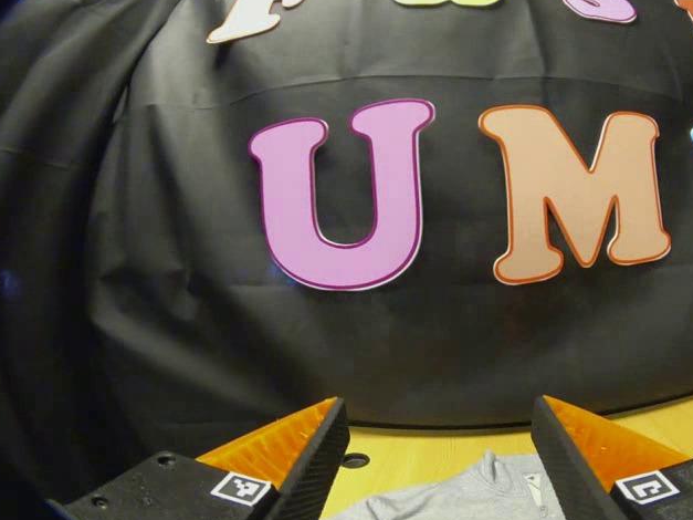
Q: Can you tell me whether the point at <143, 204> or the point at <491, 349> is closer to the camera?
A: point at <491, 349>
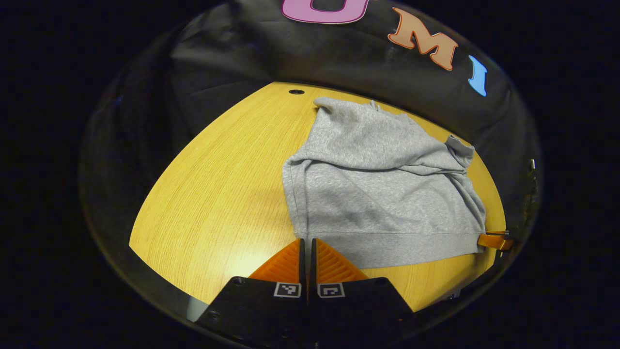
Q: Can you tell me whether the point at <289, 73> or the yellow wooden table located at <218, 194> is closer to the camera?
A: yellow wooden table located at <218, 194>
